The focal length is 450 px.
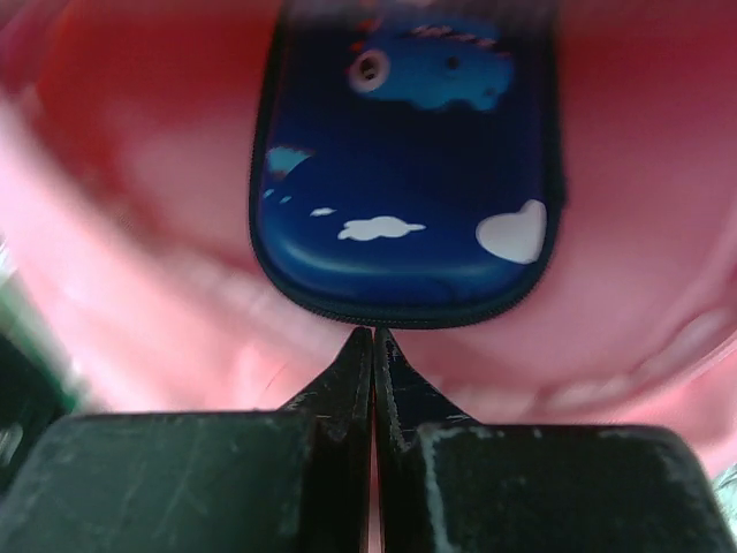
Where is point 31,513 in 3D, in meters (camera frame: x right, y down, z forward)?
(-0.023, 0.015, 0.030)

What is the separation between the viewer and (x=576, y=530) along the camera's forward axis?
0.094 ft

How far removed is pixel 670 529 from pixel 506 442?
11mm

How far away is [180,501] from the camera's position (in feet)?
0.10

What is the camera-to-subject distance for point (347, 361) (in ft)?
0.36

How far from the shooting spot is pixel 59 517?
0.03 meters

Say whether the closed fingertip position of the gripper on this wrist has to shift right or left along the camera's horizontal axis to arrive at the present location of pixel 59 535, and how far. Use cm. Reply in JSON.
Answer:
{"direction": "left", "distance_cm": 1.9}

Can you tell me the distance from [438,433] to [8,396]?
350 millimetres

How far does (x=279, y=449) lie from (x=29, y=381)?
33.9cm

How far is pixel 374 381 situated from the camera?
0.326ft

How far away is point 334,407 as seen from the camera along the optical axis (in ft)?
0.27

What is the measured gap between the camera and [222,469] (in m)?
0.03

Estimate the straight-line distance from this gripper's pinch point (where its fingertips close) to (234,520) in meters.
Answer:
0.12

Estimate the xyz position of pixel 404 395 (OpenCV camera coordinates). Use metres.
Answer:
(0.005, 0.022, 0.088)

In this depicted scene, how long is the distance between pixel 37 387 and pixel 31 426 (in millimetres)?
24

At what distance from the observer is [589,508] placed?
2.9 cm

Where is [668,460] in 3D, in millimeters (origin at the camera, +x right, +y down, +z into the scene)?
(21, 12, 32)

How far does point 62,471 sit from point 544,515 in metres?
0.03

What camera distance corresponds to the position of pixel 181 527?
0.095ft

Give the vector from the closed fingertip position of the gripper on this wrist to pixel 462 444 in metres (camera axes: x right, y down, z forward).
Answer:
(0.007, -0.006, -0.117)
